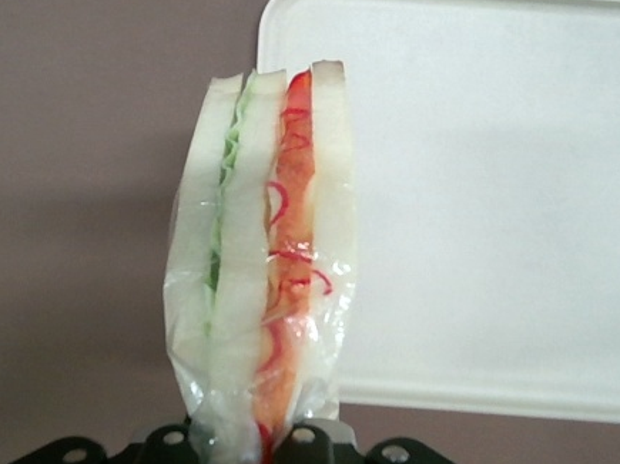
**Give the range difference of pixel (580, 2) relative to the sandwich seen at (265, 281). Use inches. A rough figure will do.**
8 inches.

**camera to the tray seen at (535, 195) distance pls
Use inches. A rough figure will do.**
14 inches.

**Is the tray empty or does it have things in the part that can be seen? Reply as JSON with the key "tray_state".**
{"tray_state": "empty"}

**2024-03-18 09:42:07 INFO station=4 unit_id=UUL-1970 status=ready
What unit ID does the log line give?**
UUL-1970

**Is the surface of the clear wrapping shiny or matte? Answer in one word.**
Shiny

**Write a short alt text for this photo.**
A gripper holds a wrapped sandwich beside a pale tray.

